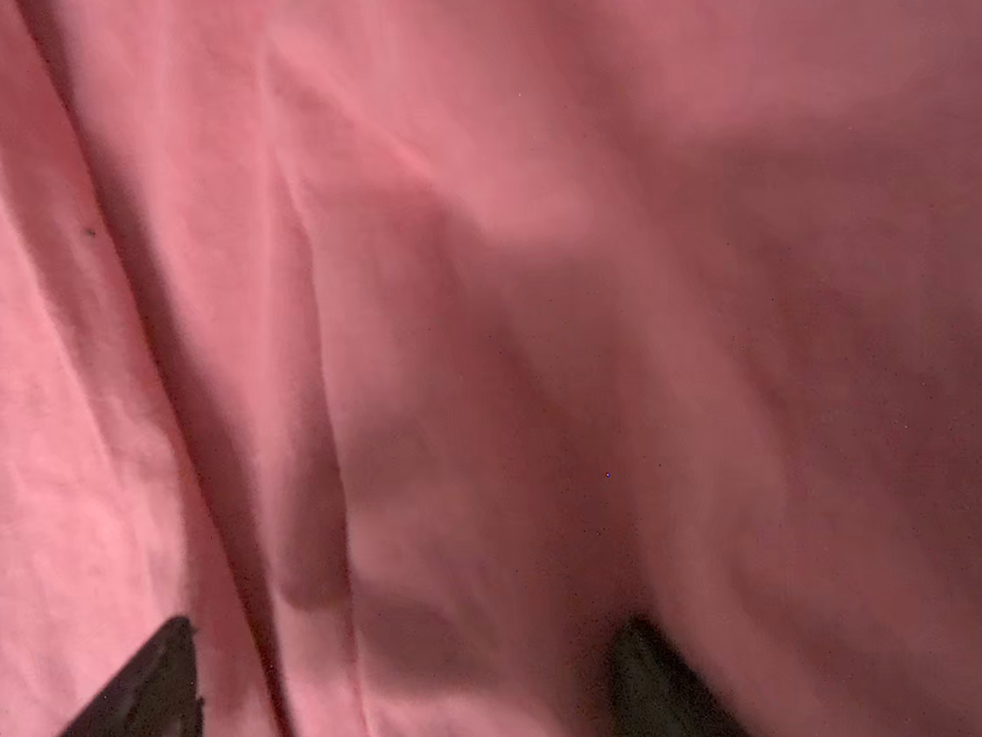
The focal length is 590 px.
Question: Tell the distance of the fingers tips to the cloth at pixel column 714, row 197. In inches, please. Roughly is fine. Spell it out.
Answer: Three inches

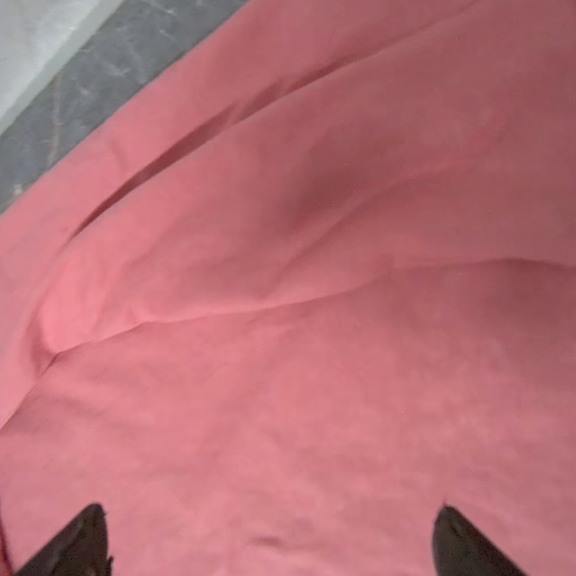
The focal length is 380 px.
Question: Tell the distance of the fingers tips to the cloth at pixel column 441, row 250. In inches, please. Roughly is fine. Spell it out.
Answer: Four inches

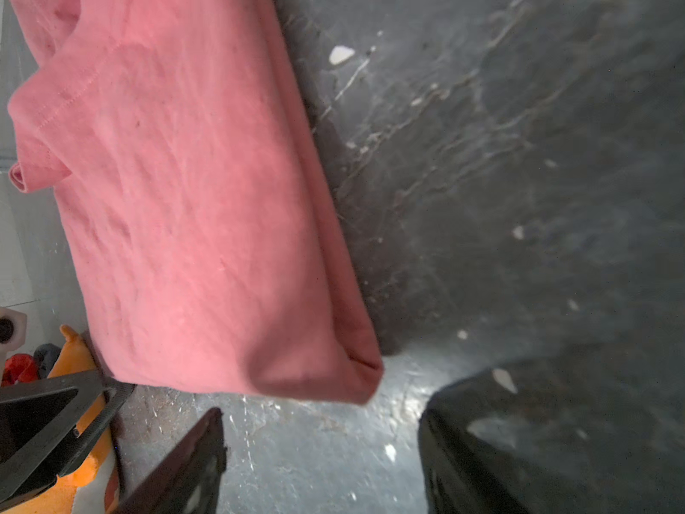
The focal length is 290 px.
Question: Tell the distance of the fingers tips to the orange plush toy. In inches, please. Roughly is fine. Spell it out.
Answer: Fourteen inches

